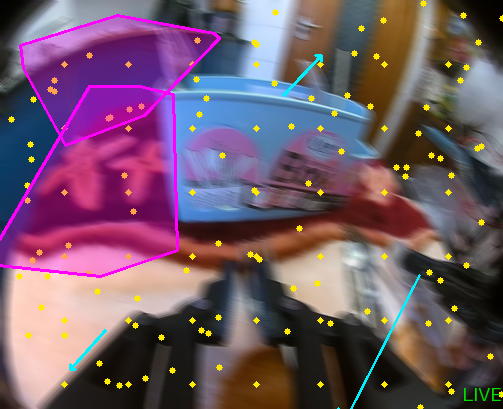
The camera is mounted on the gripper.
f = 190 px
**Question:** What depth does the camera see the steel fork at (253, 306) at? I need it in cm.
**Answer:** 12 cm

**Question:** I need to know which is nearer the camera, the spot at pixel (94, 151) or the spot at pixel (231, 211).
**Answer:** the spot at pixel (231, 211)

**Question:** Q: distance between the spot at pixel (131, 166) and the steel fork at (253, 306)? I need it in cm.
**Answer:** 20 cm

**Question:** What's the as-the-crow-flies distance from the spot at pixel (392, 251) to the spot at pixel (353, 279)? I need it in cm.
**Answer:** 7 cm

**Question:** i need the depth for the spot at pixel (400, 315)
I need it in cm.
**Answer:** 12 cm

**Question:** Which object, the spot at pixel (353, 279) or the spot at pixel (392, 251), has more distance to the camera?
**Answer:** the spot at pixel (392, 251)

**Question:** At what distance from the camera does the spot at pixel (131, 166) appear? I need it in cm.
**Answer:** 19 cm

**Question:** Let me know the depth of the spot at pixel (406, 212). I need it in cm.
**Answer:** 22 cm

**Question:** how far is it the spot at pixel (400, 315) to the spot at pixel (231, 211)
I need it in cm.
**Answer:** 19 cm

